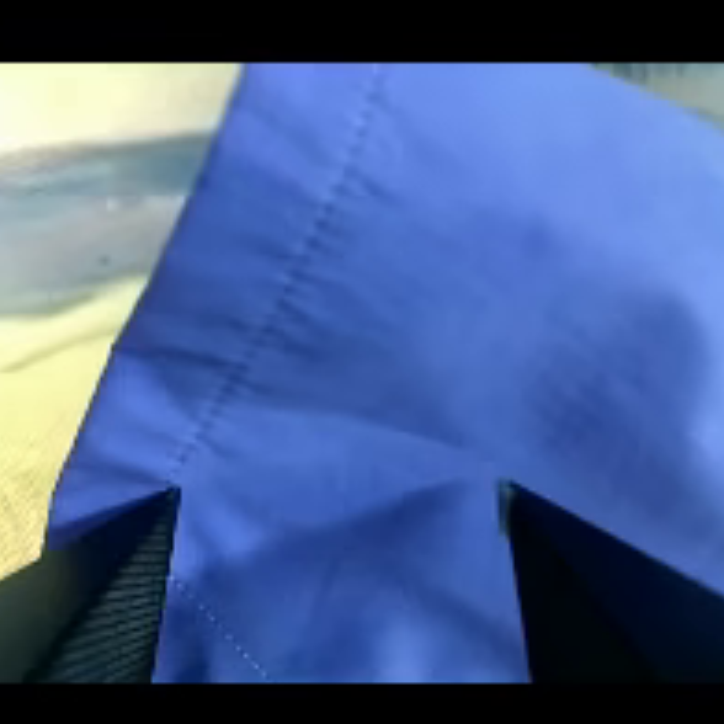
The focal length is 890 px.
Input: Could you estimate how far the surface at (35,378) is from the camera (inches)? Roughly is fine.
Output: 5
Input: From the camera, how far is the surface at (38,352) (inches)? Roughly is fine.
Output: 5
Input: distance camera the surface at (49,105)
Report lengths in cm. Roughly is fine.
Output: 13
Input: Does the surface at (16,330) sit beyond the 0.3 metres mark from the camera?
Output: No
